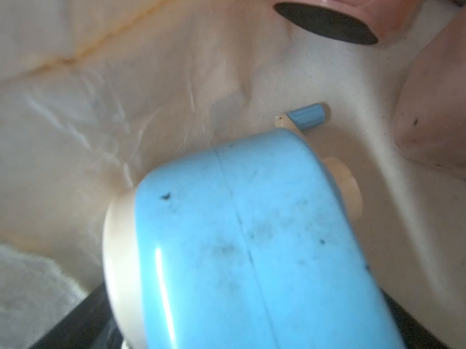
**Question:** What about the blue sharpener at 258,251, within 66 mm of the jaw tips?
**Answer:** yes

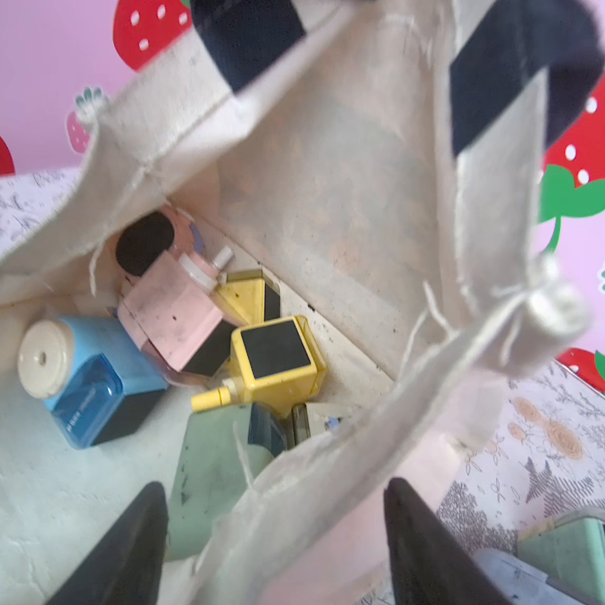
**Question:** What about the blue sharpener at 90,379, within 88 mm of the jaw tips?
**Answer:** no

